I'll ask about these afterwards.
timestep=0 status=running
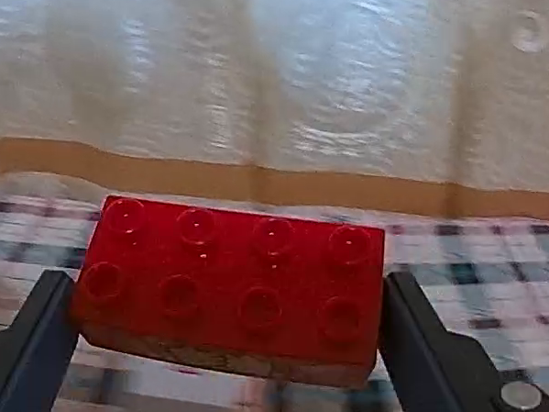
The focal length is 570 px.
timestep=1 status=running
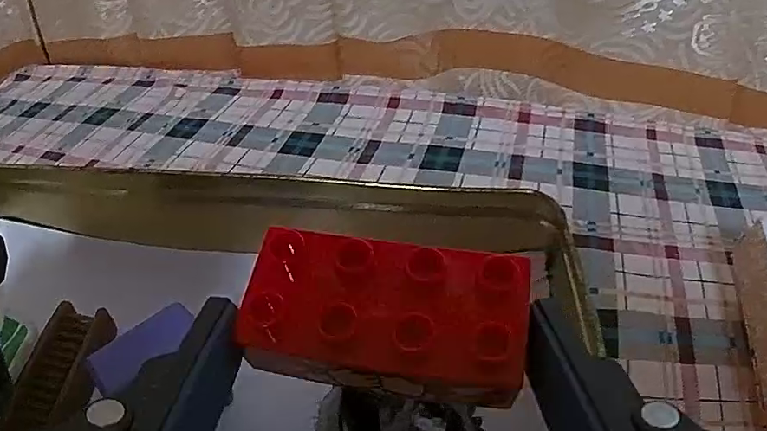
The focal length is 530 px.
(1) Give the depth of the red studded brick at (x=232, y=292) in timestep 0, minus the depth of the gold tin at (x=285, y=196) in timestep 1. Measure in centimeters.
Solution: -10.2 cm
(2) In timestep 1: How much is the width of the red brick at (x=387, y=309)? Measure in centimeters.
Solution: ~3.2 cm
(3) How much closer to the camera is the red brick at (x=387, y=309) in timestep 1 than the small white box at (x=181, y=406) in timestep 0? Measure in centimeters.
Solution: 8.4 cm
